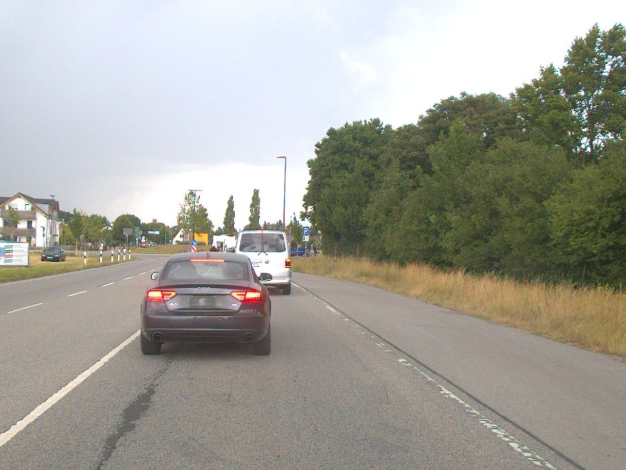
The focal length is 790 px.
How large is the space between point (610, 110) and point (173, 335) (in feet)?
120

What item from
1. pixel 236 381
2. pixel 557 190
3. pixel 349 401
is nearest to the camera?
pixel 349 401

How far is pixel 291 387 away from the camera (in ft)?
28.1

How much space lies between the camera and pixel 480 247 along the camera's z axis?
35470 mm

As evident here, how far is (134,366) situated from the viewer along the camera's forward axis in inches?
387

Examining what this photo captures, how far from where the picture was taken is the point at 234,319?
397 inches

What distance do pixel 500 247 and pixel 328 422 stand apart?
2771 centimetres

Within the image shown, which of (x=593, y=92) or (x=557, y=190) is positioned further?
(x=593, y=92)

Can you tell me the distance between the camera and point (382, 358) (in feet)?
36.2

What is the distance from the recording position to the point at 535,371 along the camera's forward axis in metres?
10.5

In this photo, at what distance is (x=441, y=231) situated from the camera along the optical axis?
3859 centimetres

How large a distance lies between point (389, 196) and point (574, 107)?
41.3 ft

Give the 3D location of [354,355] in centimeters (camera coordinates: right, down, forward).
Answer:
(59, 162, 1119)

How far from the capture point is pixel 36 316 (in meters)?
16.5

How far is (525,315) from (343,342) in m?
7.81

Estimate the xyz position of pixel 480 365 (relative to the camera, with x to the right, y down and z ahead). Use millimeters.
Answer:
(2238, 1670, 10718)

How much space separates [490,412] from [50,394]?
4.39 meters

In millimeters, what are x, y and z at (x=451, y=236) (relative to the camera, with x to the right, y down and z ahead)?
(6329, 80, 36510)

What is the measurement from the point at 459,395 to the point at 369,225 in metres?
42.9

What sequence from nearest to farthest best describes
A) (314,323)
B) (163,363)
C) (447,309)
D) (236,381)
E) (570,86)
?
(236,381) < (163,363) < (314,323) < (447,309) < (570,86)

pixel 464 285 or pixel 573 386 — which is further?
pixel 464 285

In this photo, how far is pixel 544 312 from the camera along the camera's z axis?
1822 cm

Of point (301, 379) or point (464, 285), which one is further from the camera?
point (464, 285)
